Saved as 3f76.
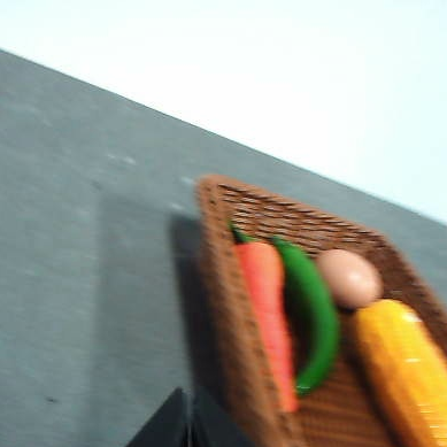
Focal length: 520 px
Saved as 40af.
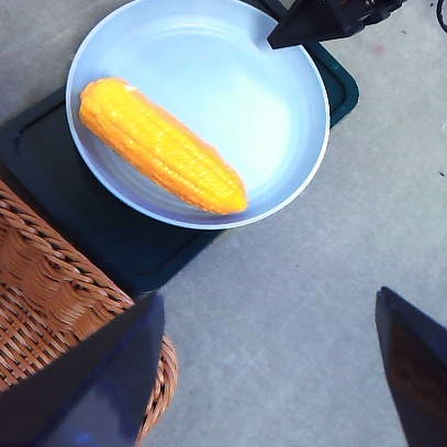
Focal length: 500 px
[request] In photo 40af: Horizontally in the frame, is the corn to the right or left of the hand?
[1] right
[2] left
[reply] 2
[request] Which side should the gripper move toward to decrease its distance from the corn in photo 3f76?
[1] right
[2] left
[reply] 1
